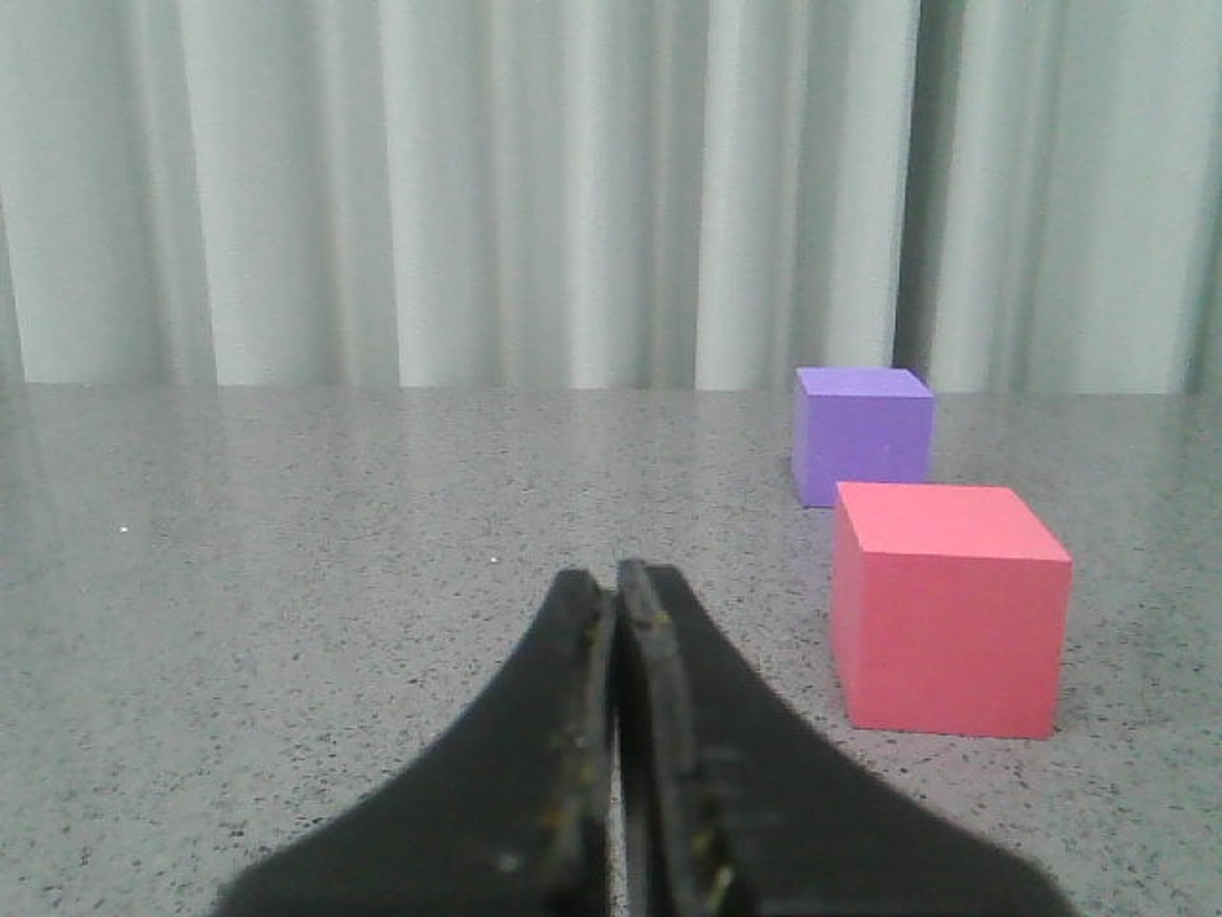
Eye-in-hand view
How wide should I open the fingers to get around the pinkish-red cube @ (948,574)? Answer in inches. 3.0 inches
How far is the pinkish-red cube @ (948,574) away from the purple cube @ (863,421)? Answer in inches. 7.6 inches
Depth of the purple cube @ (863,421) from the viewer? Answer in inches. 18.4 inches
